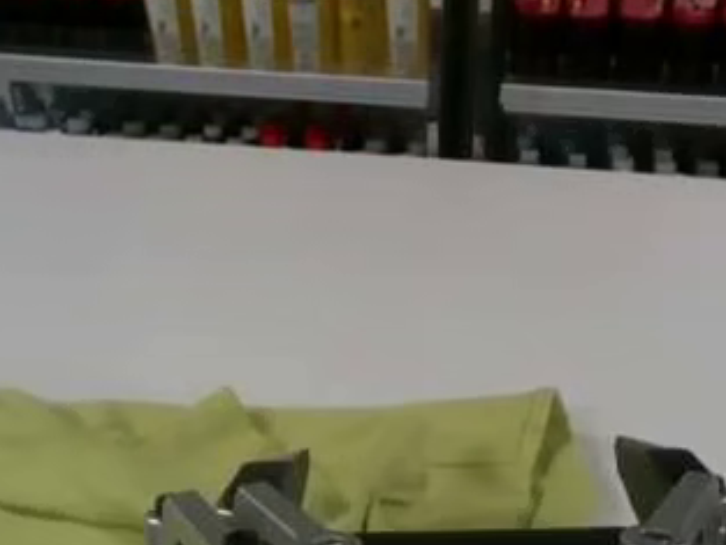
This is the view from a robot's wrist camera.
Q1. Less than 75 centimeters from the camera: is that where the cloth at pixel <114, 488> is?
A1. yes

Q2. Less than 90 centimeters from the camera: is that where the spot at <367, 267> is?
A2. yes

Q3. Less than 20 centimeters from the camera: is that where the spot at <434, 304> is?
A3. no

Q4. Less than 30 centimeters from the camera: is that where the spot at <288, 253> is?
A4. no

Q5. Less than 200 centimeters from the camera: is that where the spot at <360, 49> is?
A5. yes

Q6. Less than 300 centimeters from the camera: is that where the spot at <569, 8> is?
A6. yes

